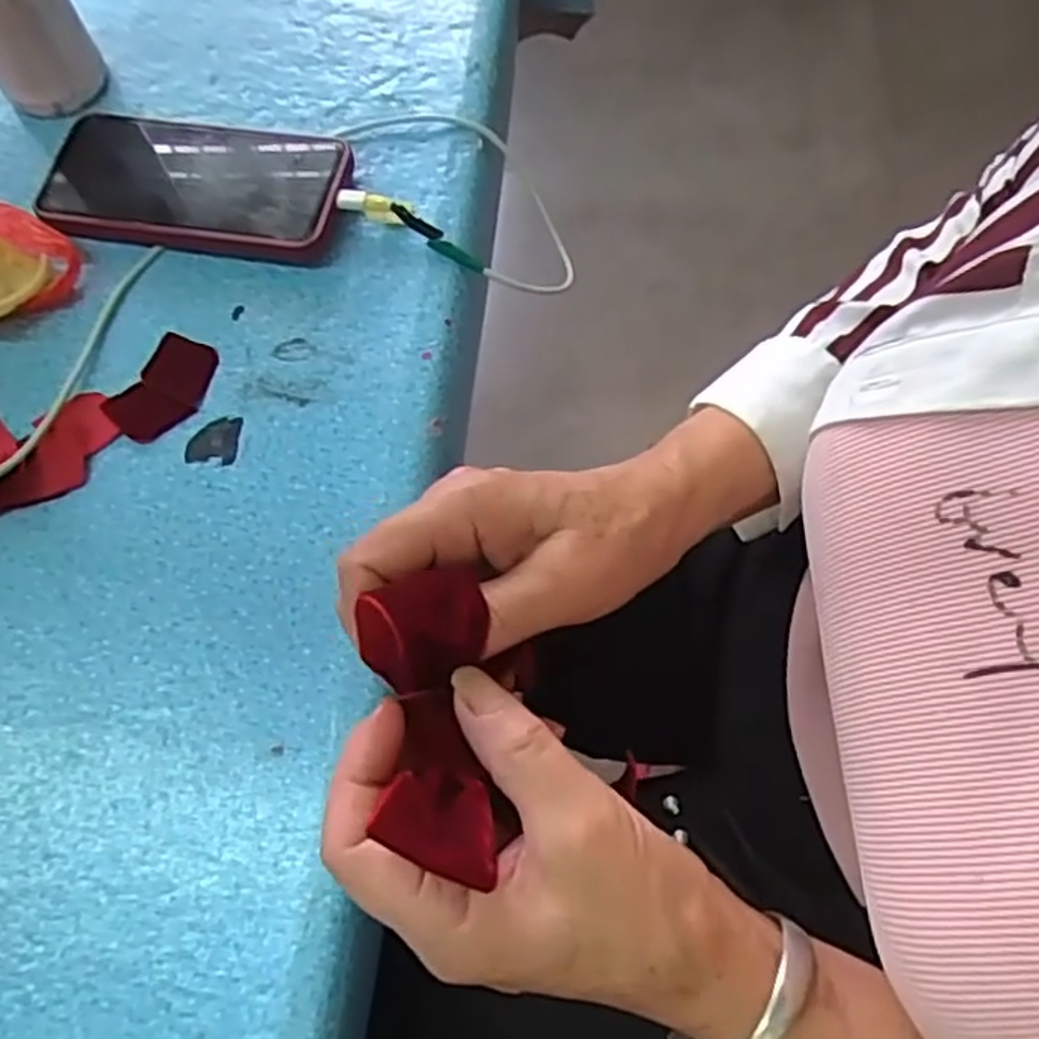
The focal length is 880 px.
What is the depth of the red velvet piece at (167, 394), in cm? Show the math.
Edge pixels: (210, 346), (125, 436)
Physical size parallel to the image plane: about 6.1 cm
Size in pixels = sqrt((210 - 125)^2 + (436 - 346)^2) = 124 px
Depth = focal length * physical size / size in pixels = 880 * 6.1 / 124 = 43.3 cm
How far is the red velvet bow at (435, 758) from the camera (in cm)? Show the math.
Edge pixels: (437, 567), (456, 883)
Physical size parallel to the image plane: about 9.6 cm
Size in pixels = sqrt((456 - 437)^2 + (883 - 567)^2) = 317 px
Depth = focal length * physical size / size in pixels = 880 * 9.6 / 317 = 26.6 cm
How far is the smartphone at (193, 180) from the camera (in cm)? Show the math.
Edge pixels: (47, 174), (336, 206)
Physical size parallel to the image plane: about 15.7 cm
Size in pixels = sqrt((336 - 47)^2 + (206 - 174)^2) = 291 px
Depth = focal length * physical size / size in pixels = 880 * 15.7 / 291 = 47.5 cm
